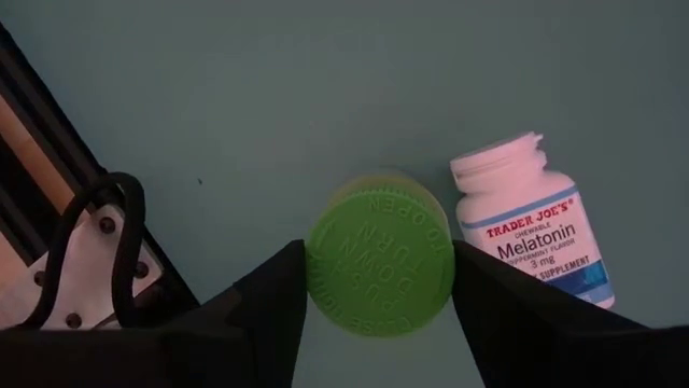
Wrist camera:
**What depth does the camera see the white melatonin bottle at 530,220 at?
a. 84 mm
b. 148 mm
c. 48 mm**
b. 148 mm

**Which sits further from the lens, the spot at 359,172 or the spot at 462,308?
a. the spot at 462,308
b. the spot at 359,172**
b. the spot at 359,172

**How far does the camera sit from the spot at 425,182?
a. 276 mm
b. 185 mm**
b. 185 mm

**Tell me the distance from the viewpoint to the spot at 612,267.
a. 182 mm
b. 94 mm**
a. 182 mm

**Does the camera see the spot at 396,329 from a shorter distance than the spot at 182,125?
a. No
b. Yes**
b. Yes

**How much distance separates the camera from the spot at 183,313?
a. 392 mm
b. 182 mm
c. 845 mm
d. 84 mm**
b. 182 mm

